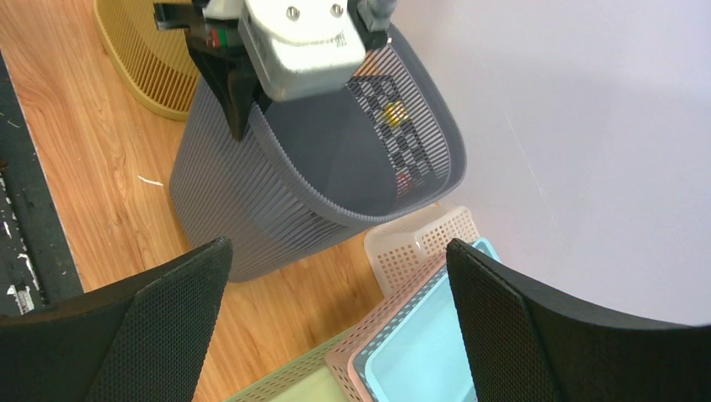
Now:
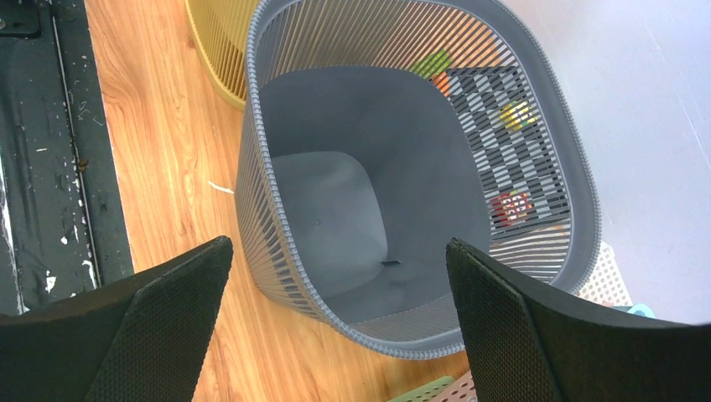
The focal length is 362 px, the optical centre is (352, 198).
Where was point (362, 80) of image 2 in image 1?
hidden
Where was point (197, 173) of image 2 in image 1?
[126, 169]
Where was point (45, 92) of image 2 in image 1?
out of view
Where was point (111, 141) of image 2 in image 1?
[35, 142]
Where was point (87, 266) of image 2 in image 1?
[24, 259]
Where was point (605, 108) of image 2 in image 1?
[457, 107]
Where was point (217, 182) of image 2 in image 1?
[147, 176]
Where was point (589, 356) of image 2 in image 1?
on the gripper
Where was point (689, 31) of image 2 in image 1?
[499, 53]
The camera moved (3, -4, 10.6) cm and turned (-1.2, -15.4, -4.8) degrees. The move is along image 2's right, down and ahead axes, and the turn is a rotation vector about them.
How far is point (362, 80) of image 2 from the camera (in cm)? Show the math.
Match in image 1: hidden, so can't triangulate
Depth by eye ≈ 36.9 cm
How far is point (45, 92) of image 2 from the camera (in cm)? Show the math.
Match in image 1: out of view, so can't triangulate
Depth by eye ≈ 40.8 cm
